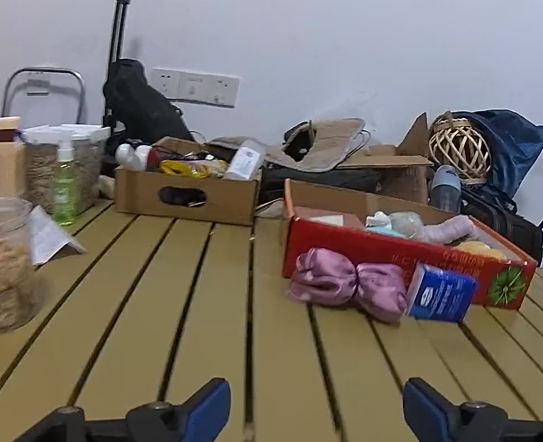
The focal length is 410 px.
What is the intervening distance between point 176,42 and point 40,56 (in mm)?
444

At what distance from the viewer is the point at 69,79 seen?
1.102 meters

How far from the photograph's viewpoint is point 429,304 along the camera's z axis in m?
0.408

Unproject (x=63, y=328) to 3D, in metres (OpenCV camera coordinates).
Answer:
(-0.175, 0.081, 0.303)

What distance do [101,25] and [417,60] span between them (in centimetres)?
95.0

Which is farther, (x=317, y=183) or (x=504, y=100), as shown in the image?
(x=504, y=100)

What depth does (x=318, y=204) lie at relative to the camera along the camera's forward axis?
2.164ft

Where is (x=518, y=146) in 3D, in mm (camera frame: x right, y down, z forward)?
(697, -240, 1022)

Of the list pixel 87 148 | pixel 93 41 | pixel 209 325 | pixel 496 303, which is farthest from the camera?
pixel 93 41

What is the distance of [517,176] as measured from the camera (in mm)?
1021

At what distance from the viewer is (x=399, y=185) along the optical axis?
845 mm

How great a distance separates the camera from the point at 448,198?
83.3cm

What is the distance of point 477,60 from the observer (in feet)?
3.731

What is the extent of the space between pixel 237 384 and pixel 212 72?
1033 mm

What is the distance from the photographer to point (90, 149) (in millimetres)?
563

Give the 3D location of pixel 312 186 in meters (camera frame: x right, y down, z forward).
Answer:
(0.064, -0.055, 0.656)

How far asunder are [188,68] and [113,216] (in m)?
0.692

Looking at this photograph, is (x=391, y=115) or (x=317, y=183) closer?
(x=317, y=183)

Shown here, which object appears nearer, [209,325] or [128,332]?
[128,332]

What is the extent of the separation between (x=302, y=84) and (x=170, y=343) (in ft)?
3.253

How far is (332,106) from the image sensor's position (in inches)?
46.30

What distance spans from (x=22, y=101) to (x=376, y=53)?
3.602ft

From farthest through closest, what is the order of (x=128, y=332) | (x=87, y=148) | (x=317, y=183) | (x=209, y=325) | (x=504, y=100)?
(x=504, y=100)
(x=317, y=183)
(x=87, y=148)
(x=209, y=325)
(x=128, y=332)
